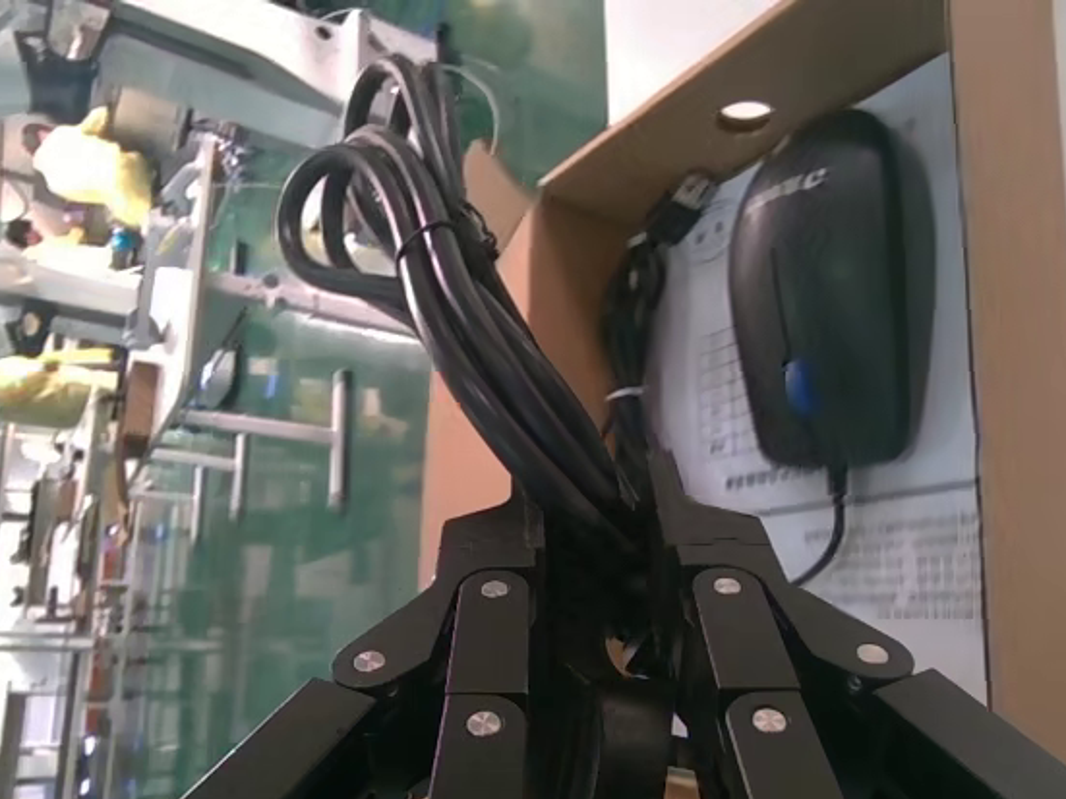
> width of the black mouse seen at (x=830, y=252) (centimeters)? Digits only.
5.6
